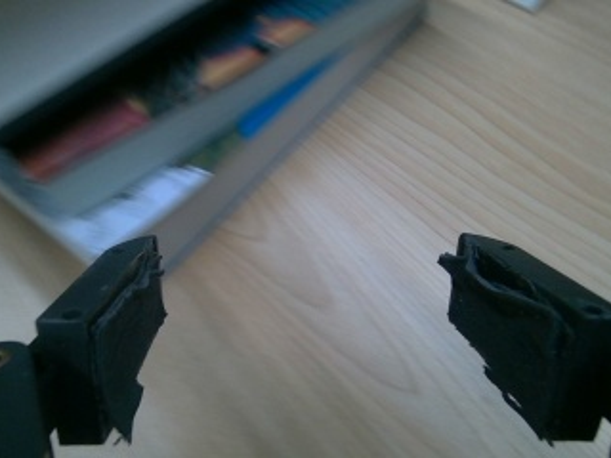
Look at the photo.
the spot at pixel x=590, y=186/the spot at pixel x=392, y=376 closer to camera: the spot at pixel x=392, y=376
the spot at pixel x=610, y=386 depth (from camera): 0.070 m
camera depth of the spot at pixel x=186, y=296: 0.145 m
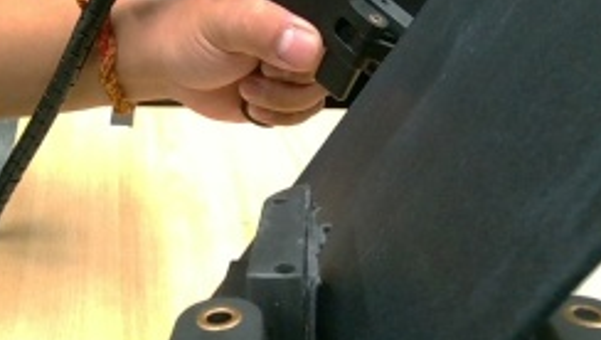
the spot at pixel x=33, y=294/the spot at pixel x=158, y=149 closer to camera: the spot at pixel x=33, y=294
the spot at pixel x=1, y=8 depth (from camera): 0.286 m
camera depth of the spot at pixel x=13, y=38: 0.285 m
